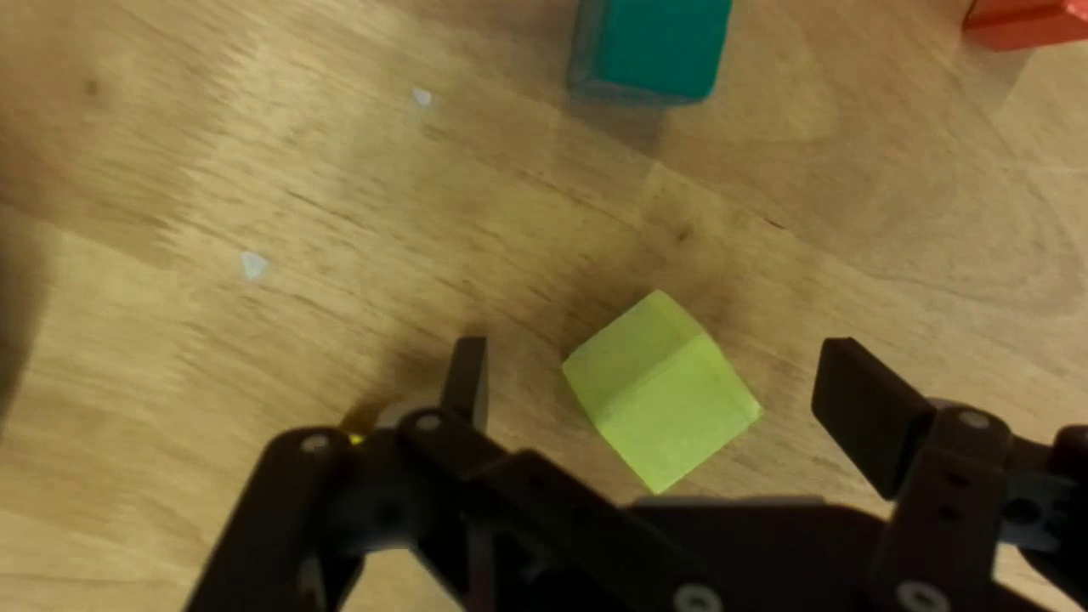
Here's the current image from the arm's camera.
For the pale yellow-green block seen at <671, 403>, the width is 3.4 cm.
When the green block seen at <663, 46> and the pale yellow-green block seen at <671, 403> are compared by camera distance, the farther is the pale yellow-green block.
